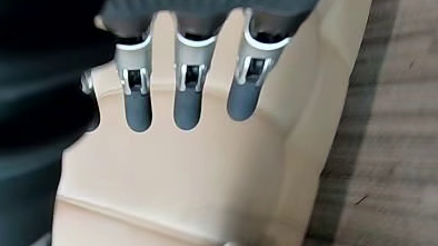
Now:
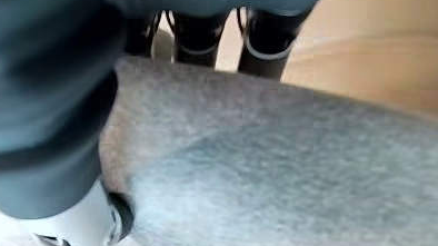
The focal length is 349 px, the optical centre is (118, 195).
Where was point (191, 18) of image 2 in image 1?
on the gripper
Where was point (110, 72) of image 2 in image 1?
on the gripper
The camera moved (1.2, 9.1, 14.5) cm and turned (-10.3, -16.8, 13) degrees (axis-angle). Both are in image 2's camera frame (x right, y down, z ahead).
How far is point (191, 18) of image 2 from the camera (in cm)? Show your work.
In image 1: it moves with the camera, so can't triangulate
Depth: about 10.6 cm
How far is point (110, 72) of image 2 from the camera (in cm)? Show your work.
In image 1: it moves with the camera, so can't triangulate
Depth: about 6.9 cm
